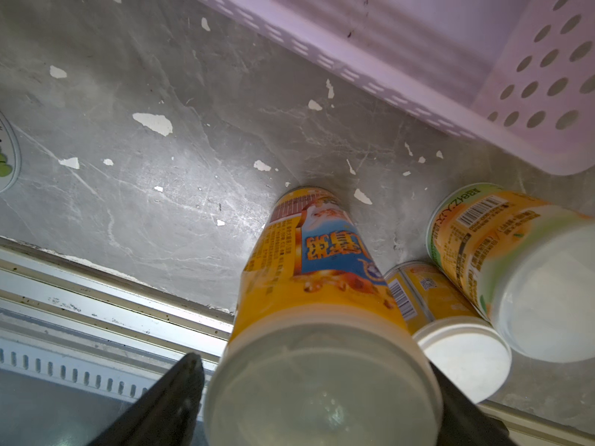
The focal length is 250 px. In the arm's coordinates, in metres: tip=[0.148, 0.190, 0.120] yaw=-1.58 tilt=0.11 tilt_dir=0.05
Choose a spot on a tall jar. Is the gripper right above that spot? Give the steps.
Tall jar: at (306, 265)
Where the gripper would land: (301, 237)
Gap right in the picture ≈ 0.002 m
Gap up in the picture ≈ 0.037 m, ignoring height (the point only appears below the landing spot because of the viewpoint)
Picture right, in the arm's axes = (cos(yaw), sin(yaw)) = (cos(-1.58), sin(-1.58)) = (-0.009, -1.000)
Picture up, in the arm's axes = (-sin(yaw), cos(yaw)) = (1.000, -0.009)
Move = gap right × picture right + gap up × picture up = 0.002 × (-0.009, -1.000) + 0.037 × (1.000, -0.009) = (0.037, -0.002) m
Target = tip + move = (0.148, 0.190) + (0.037, -0.002) = (0.185, 0.188) m
Distance to move = √(0.037² + (-0.002)²) = 0.037 m
Lined up (within 0.02 m)? 0.037 ≥ 0.02, so no
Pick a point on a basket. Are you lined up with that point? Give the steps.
Basket: at (538, 80)
Where the gripper would land: (301, 237)
Gap right in the picture ≈ 0.129 m
Gap up in the picture ≈ 0.103 m
Picture right, in the arm's axes = (cos(yaw), sin(yaw)) = (cos(-1.58), sin(-1.58)) = (-0.009, -1.000)
Picture up, in the arm's axes = (-sin(yaw), cos(yaw)) = (1.000, -0.009)
Move = gap right × picture right + gap up × picture up = 0.129 × (-0.009, -1.000) + 0.103 × (1.000, -0.009) = (0.102, -0.130) m
Target = tip + move = (0.148, 0.190) + (0.102, -0.130) = (0.250, 0.060) m
Distance to move = √(0.102² + (-0.130)²) = 0.165 m
Lined up (within 0.02 m)? 0.165 ≥ 0.02, so no
